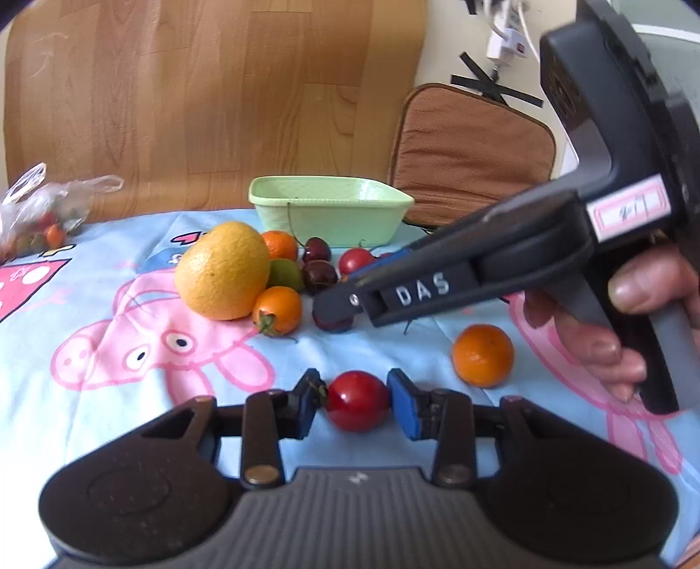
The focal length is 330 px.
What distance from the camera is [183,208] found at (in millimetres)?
439

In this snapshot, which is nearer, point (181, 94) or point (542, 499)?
point (542, 499)

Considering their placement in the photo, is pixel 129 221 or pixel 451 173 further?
pixel 451 173

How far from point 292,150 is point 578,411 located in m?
0.499

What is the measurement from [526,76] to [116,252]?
746mm

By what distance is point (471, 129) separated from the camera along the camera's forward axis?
49.9 cm

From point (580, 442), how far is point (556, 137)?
0.751 metres

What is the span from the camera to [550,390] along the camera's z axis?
0.181m

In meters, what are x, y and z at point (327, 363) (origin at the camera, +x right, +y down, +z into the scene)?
(-0.018, 0.035, 0.184)

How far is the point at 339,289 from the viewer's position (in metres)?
0.165

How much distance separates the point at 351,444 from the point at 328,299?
0.076 meters

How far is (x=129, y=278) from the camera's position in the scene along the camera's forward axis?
236 mm

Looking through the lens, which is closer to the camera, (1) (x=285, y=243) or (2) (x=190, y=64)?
(1) (x=285, y=243)

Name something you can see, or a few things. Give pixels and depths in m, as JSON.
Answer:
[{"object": "brown cushion", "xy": [468, 149], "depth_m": 0.519}, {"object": "red cherry tomato", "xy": [358, 401], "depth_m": 0.133}, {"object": "loose tangerine", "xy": [482, 356], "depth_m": 0.168}]

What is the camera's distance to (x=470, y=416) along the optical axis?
84 millimetres

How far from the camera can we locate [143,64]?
12.24 inches

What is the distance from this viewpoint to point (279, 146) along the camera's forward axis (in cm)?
46.1

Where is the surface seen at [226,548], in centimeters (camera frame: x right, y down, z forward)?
(-2.1, 3.9, 3.7)
